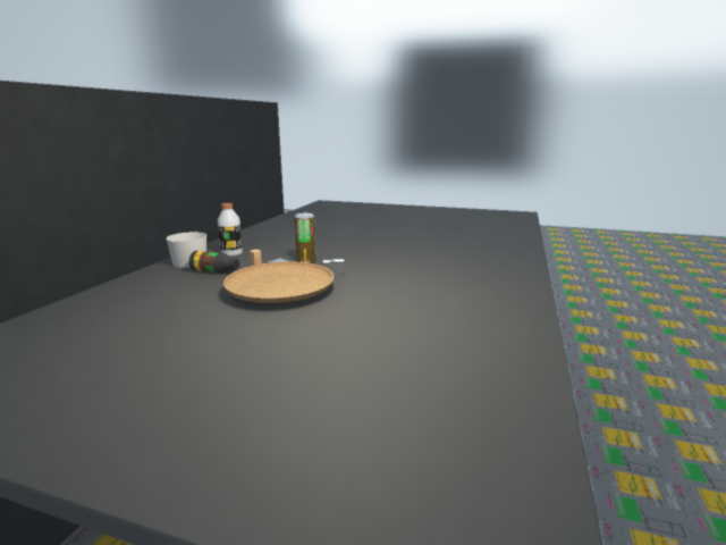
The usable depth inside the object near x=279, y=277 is 0.022 m.
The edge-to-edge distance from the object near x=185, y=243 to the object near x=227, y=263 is 0.018 m.
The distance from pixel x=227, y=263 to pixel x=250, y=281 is 0.097 m.
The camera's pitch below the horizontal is 19°.
